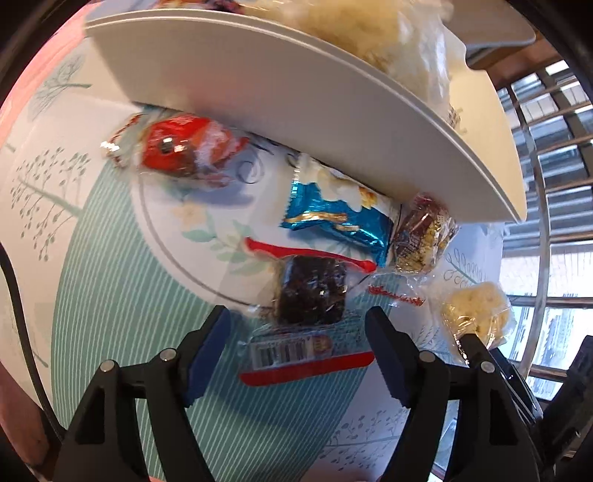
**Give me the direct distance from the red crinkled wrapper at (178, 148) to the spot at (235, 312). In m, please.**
Approx. 0.089 metres.

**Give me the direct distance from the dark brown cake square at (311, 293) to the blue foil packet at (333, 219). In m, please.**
Approx. 0.045 metres.

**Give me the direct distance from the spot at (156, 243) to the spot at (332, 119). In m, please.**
Approx. 0.114 metres.

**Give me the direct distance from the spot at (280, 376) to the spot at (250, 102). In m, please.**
Approx. 0.161 metres.

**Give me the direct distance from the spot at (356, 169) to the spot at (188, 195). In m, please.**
Approx. 0.107 metres.

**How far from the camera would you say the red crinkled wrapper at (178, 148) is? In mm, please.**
Approx. 95 millimetres.

